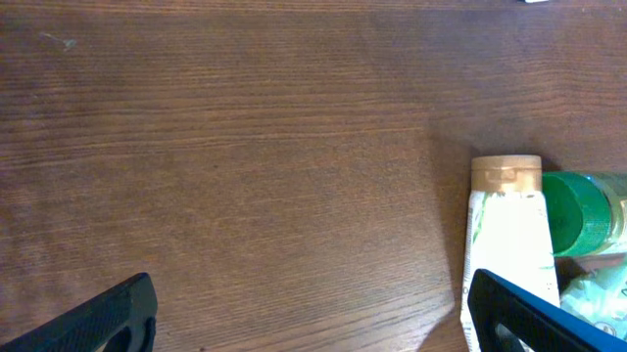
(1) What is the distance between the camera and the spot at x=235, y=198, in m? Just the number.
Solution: 0.238
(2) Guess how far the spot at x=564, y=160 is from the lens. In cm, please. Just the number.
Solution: 30.3
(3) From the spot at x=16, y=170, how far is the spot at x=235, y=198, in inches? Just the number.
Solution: 5.7
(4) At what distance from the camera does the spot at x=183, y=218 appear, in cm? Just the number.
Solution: 23.0
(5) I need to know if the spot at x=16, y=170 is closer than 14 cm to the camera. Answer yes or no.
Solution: No.
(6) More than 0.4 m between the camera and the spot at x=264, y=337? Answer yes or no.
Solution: No.
